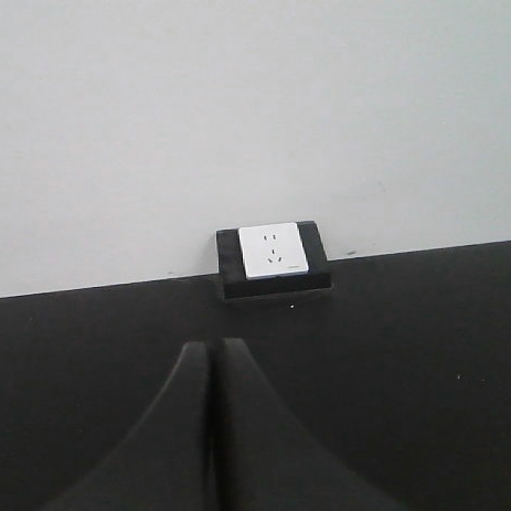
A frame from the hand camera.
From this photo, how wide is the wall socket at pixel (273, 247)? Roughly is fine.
9 centimeters.
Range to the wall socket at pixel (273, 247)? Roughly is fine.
76 centimeters.
